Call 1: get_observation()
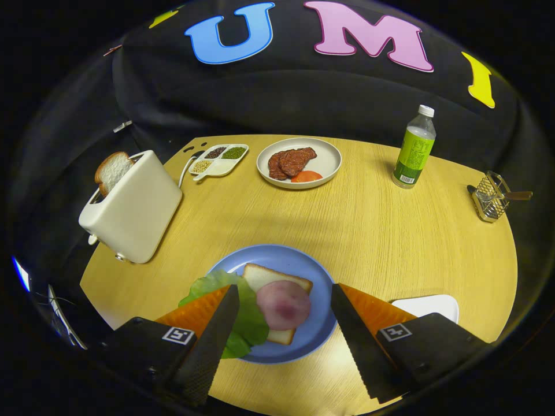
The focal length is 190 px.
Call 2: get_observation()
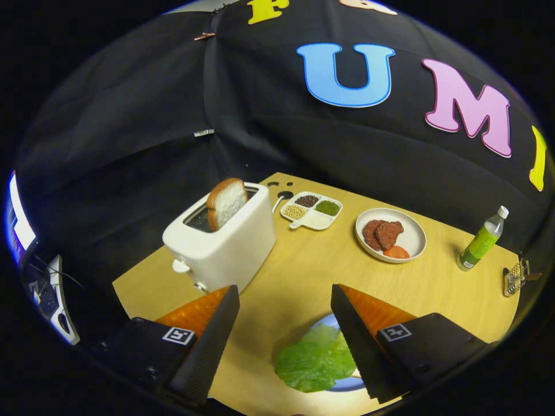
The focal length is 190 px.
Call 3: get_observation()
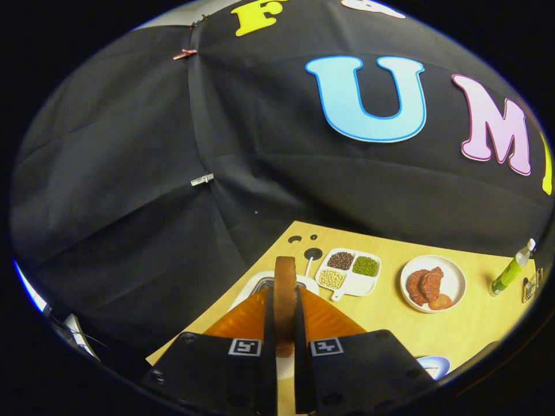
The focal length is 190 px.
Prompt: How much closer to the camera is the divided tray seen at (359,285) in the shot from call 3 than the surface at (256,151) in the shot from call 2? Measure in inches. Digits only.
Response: 17

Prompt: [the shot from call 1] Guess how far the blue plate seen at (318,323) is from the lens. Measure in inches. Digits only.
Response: 8

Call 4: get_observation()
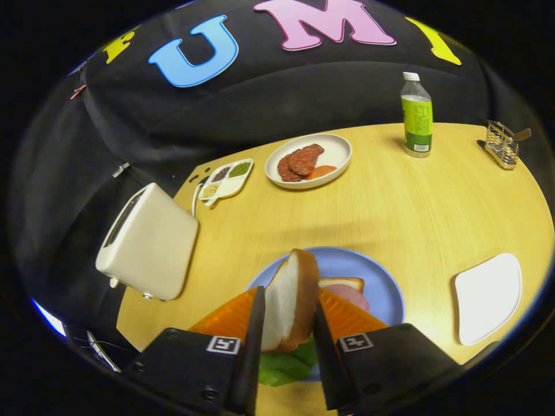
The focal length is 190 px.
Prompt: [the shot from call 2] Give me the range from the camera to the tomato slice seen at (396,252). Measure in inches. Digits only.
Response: 15

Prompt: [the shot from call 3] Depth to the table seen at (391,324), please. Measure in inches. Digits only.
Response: 11

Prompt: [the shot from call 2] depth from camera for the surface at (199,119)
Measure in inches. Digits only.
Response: 29

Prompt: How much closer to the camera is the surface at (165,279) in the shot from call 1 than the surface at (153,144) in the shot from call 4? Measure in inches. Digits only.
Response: 16

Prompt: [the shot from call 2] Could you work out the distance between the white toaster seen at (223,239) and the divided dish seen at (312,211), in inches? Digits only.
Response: 13

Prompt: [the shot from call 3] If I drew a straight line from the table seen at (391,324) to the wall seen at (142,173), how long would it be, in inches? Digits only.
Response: 34

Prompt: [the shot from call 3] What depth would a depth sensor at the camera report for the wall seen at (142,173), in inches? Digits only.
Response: 21

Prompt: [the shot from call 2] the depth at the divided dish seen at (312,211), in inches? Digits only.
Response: 21

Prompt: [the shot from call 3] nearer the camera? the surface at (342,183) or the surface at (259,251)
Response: surface at (342,183)

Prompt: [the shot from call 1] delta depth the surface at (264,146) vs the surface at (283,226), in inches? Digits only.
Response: 8

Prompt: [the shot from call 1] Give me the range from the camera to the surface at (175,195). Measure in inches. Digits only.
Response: 15

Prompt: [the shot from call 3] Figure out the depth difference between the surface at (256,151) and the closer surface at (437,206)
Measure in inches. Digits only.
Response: 10

